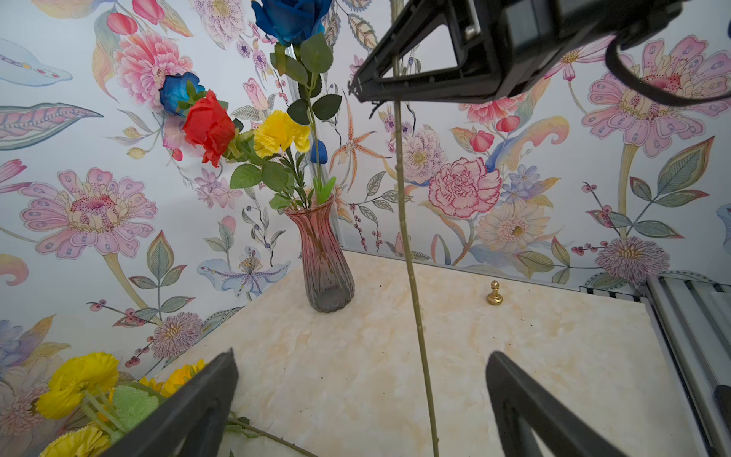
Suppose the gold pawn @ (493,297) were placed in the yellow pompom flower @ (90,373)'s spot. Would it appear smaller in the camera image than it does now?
No

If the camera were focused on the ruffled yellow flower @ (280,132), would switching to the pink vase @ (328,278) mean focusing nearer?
No

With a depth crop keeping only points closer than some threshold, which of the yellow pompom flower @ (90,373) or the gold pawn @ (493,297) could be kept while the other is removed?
The yellow pompom flower

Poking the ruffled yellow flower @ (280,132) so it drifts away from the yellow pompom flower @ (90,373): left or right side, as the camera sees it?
Left

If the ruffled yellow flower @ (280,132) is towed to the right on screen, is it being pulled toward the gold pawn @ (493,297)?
Yes

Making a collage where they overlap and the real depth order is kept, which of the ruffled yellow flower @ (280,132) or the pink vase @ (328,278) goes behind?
The pink vase

